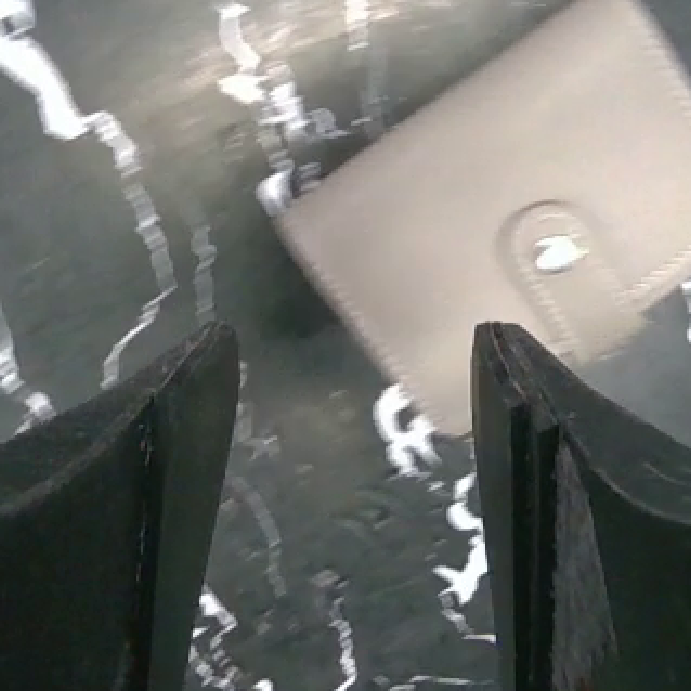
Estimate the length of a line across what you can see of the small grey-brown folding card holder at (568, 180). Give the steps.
Physical size ≈ 7.9 cm
Opposite edges: (442, 94), (620, 345)
Apparent size = √((620 - 442)² + (345 - 94)²) = 308 px
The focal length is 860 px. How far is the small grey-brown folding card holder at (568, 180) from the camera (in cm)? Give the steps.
Depth = focal length · physical size / apparent size = 860 · 7.9 / 308 = 22.1 cm
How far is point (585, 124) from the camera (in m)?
0.212
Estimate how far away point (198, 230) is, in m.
0.229
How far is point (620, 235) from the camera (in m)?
0.216
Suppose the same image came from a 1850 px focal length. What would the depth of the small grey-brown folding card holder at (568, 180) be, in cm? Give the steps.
Depth = focal length · physical size / apparent size = 1850 · 7.9 / 308 = 47.5 cm
